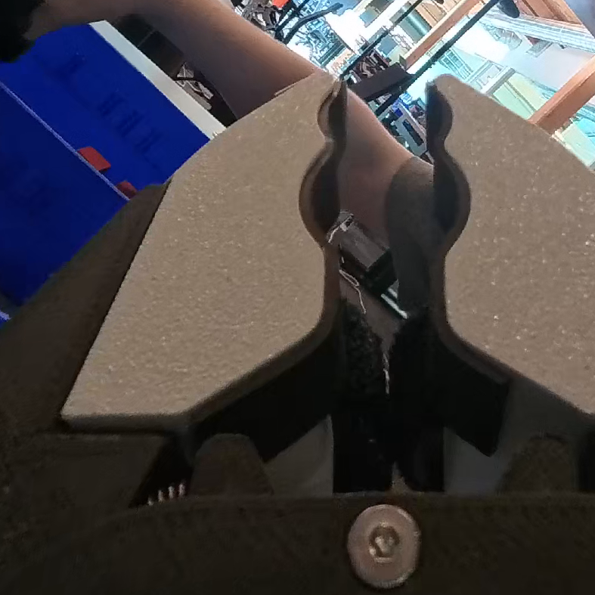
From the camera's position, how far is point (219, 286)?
0.270 ft

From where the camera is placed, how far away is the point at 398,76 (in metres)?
2.194

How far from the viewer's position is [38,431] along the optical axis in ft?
0.238

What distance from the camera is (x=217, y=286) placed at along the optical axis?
82 millimetres

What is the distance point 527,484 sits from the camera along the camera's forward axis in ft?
0.199

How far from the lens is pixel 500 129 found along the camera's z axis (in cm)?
9.8

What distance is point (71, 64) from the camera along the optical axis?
53.5 cm

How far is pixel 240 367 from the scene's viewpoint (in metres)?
0.074
